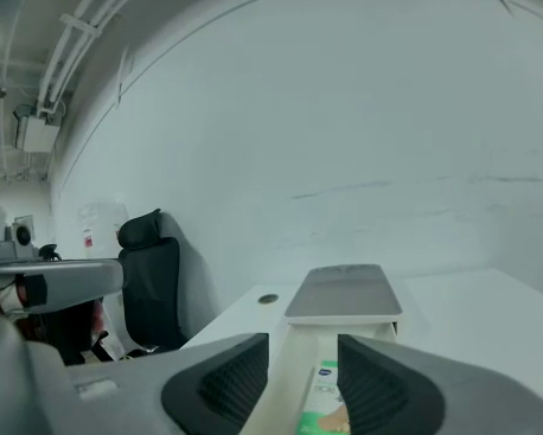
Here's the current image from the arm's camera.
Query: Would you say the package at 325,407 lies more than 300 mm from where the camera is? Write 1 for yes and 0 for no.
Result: 0
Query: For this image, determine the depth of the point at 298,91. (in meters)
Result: 0.589 m
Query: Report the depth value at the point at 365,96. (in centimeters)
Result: 49.8 cm
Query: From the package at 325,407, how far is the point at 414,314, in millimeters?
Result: 286 mm
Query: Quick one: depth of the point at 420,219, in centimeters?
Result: 44.5 cm
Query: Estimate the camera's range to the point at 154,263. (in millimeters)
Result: 780 mm
